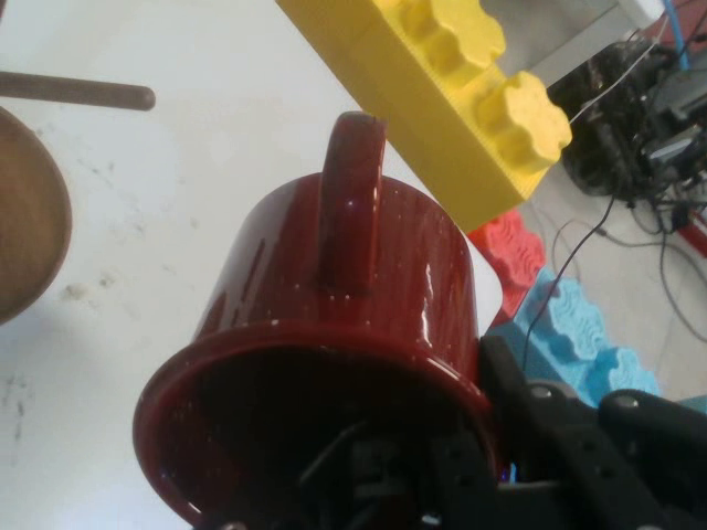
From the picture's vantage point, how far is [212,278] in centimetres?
44.6

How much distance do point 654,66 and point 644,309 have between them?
66.0 centimetres

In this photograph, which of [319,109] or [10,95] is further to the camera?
[319,109]

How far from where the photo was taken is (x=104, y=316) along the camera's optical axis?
0.394 metres

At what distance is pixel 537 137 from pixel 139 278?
0.588 m

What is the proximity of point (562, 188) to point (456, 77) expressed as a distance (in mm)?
1029

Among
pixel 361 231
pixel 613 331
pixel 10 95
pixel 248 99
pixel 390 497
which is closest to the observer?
pixel 390 497

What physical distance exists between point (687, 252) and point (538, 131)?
4.835 feet

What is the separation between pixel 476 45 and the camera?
83.7 centimetres

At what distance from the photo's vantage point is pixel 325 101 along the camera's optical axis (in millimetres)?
569

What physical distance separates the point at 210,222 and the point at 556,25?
1.987 m

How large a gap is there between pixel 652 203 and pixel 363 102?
4.618ft

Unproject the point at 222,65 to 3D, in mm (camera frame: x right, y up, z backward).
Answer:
(-101, 153, -517)

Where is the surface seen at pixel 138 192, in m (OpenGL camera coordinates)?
(-0.140, 0.046, -0.436)

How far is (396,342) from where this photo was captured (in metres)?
0.131

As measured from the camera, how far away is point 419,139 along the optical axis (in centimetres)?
89.0

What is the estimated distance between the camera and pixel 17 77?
10.04 inches

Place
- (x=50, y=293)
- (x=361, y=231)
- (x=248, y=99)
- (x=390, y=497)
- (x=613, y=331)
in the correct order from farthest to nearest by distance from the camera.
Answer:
(x=613, y=331) → (x=248, y=99) → (x=50, y=293) → (x=361, y=231) → (x=390, y=497)

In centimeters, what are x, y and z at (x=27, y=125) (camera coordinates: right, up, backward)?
(-19.7, 8.4, -40.7)

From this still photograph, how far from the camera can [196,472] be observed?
0.567ft

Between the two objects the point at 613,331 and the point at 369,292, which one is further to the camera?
the point at 613,331

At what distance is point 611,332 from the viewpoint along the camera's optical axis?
1.663 metres

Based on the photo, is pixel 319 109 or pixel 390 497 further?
pixel 319 109
